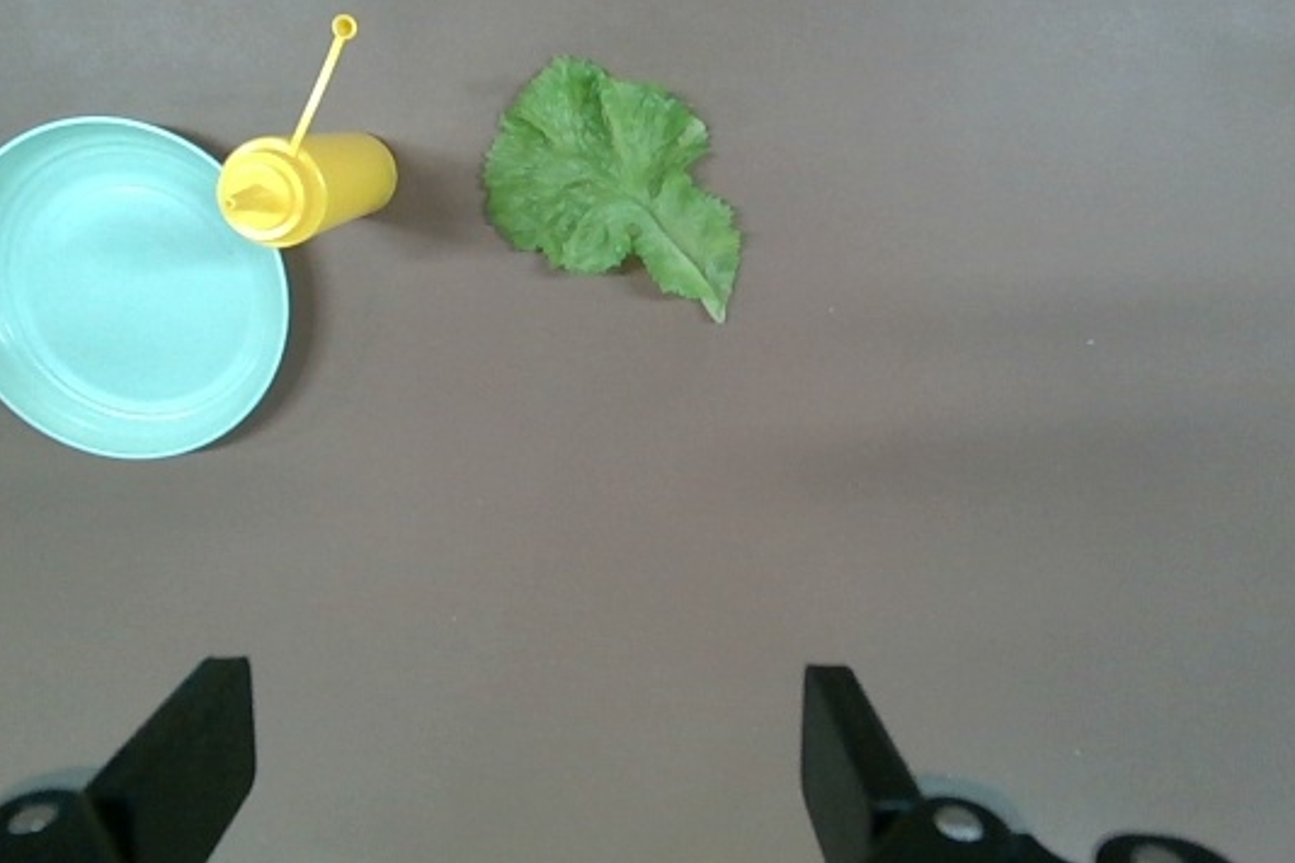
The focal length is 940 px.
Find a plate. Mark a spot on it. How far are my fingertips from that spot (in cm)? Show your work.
Where the fingertips would meet: pixel (535, 684), depth ≈ 16.4 cm
Plate: pixel (120, 316), depth ≈ 55.7 cm
Forward = object depth − fingertip depth = 55.7 − 16.4 = 39.3 cm
Right of the fingertips ≈ -27.4 cm
Down from the fingertips ≈ -7.6 cm
Total distance = √(forward² + right² + down²) = √(39.3² + (-27.4)² + (-7.6)²) = 48.5 cm
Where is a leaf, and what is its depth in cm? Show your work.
Location: (588, 187)
Edge pixels: (495, 138), (730, 217)
Size in pixels = √((730 − 495)² + (217 − 138)²) = 248 px
True size ≈ 14.0 cm
Depth = focal length × true size ÷ size in pixels = 940 × 14.0 ÷ 248 = 53.1 cm
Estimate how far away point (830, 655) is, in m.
0.60
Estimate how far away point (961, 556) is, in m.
0.59
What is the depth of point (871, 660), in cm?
60.4
